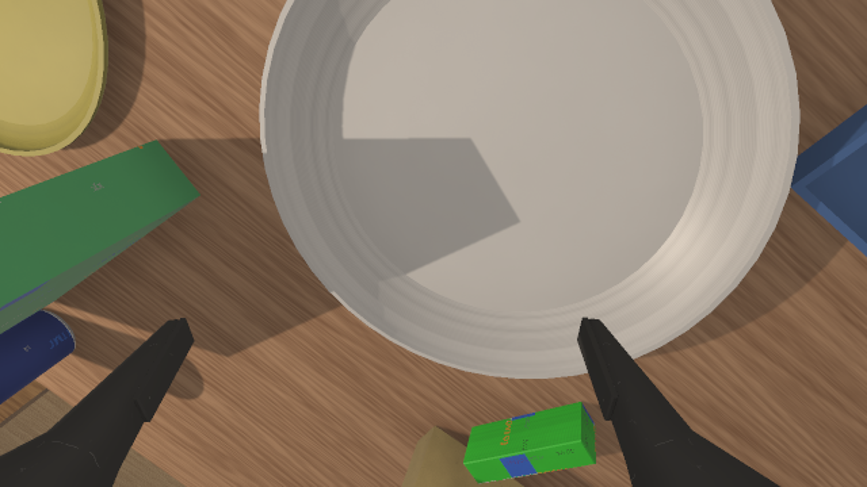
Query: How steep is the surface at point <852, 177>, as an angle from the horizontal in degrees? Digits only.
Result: 0
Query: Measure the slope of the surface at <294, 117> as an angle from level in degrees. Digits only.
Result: 44
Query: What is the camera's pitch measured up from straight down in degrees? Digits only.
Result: 32
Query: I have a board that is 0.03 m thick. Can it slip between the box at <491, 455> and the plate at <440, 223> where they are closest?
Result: yes
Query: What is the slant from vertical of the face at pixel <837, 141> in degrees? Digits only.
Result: 0
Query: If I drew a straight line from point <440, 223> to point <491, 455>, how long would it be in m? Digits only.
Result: 0.17
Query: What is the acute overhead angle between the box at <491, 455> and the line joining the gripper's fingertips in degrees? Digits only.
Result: 32
